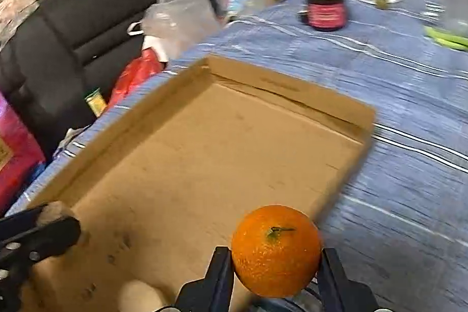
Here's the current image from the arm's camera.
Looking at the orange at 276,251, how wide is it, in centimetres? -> Maybe 3.3 centimetres.
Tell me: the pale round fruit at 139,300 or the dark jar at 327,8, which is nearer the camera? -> The pale round fruit is closer to the camera.
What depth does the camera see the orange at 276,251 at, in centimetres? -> 10.6 centimetres from the camera.
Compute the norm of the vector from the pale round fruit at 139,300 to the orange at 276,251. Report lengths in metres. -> It comes to 0.122 metres.
